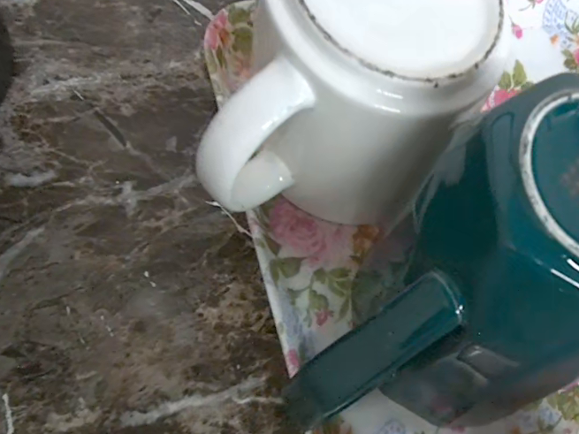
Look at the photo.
Input: How far does the camera sit from the spot at pixel (411, 239), in centimetres?
Output: 16.4cm
Input: The spot at pixel (123, 375) is less than 40cm from camera, true? (Y/N)
Output: Y
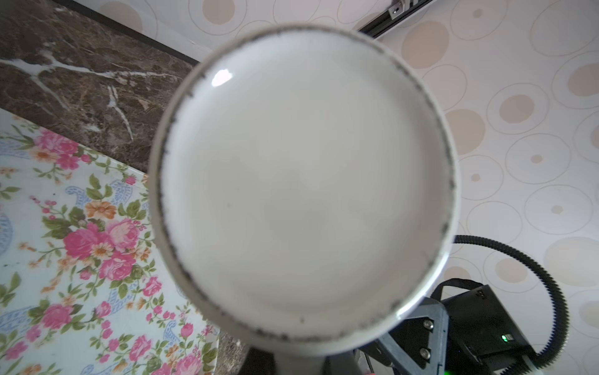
Input: How far does the camera sit from the spot at pixel (165, 337), in centimetres?
Output: 23.3cm
Input: The spot at pixel (290, 348) is less than 10cm from camera, true? (Y/N)
Output: Y
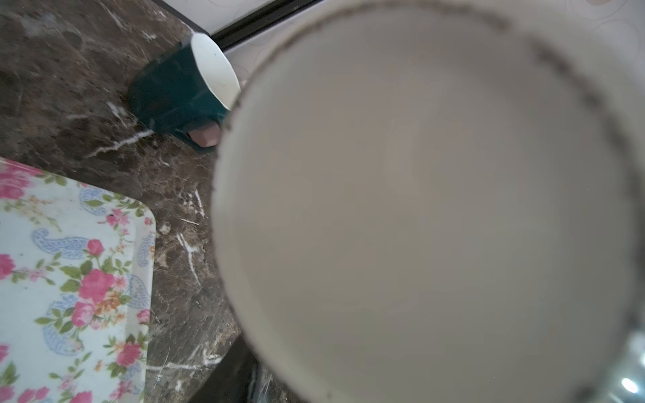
Input: How far does the camera sit from the spot at pixel (81, 262), in centimetres?
Output: 18.7cm
Input: The spot at pixel (153, 151) is less than 10cm from camera, true? (Y/N)
Output: N
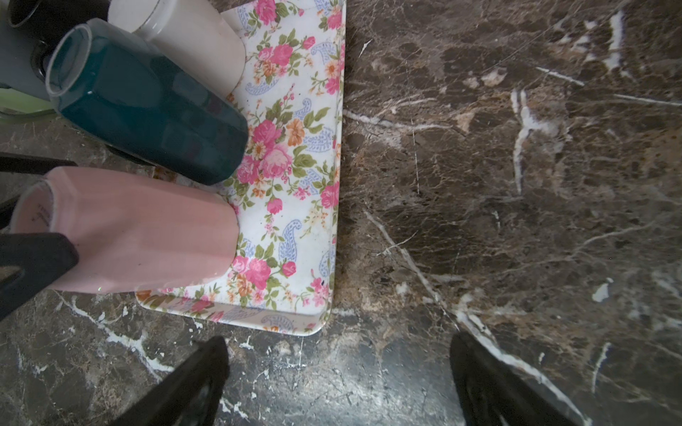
Input: How far does the camera sit from the spot at pixel (385, 285), in centimetres?
Output: 17.8cm
Input: The spot at pixel (449, 78) is less than 40cm from camera, true? (Y/N)
Output: Y
